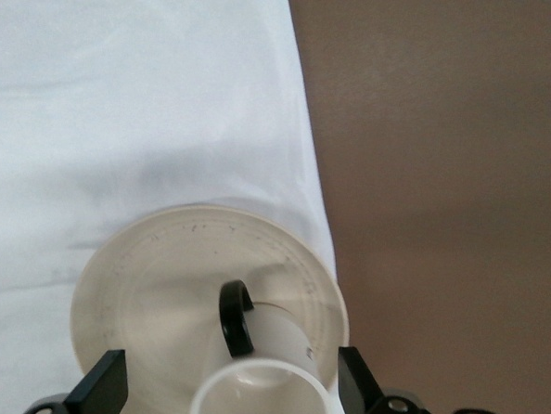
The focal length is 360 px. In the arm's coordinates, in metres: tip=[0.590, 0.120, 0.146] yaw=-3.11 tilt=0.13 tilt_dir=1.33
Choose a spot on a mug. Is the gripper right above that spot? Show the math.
Mug: at (263, 408)
Spot straight below the gripper: (247, 257)
Error right in the image ≈ 0.013 m
Error up in the image ≈ -0.131 m
Image right, in the arm's axes = (cos(yaw), sin(yaw)) = (cos(-3.11), sin(-3.11)) = (-1.000, -0.032)
Image up, in the arm's axes = (-sin(yaw), cos(yaw)) = (0.032, -1.000)
Move = error right * image right + error up * image up = 0.013 * (-1.000, -0.032) + (-0.131) * (0.032, -1.000) = (-0.017, 0.131) m
New position = tip + move = (0.590, 0.120) + (-0.017, 0.131) = (0.573, 0.251) m
Length of the move = sqrt((-0.017)^2 + 0.131^2) = 0.132 m
Lined up (within 0.02 m)? 0.132 >= 0.02, so no
